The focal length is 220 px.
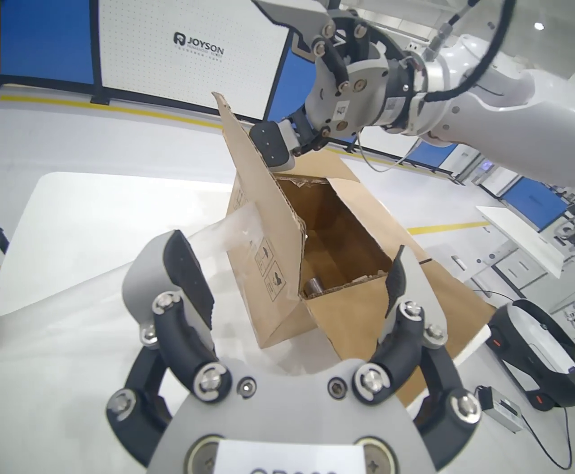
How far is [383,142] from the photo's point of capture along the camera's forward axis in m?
3.34

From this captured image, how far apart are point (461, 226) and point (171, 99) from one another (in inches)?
148.08

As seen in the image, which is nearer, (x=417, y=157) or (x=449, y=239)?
(x=449, y=239)

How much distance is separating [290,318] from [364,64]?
261 millimetres

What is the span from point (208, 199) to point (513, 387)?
6.903 ft

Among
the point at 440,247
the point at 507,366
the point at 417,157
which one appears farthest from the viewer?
the point at 417,157

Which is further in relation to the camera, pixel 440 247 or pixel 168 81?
pixel 440 247

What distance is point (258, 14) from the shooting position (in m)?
1.67

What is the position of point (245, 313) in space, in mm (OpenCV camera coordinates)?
(-80, 128, 357)

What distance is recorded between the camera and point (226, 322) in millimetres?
335

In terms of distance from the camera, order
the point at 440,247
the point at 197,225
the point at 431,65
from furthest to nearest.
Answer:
1. the point at 440,247
2. the point at 197,225
3. the point at 431,65

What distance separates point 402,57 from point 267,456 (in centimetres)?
24.5

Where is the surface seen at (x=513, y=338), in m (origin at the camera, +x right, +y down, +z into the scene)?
(1.427, 0.661, 1.275)

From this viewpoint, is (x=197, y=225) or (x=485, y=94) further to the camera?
(x=197, y=225)

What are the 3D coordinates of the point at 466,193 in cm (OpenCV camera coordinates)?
(353.9, -89.4, 427.6)

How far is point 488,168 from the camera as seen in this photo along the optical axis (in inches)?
182.94

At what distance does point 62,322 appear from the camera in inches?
10.01

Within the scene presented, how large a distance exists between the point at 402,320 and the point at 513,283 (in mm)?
3358

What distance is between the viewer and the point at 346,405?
0.05 metres

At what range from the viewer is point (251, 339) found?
33.2 centimetres

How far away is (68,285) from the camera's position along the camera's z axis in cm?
28.4

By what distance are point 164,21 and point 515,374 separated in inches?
140.06

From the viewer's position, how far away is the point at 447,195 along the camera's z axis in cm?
365.0
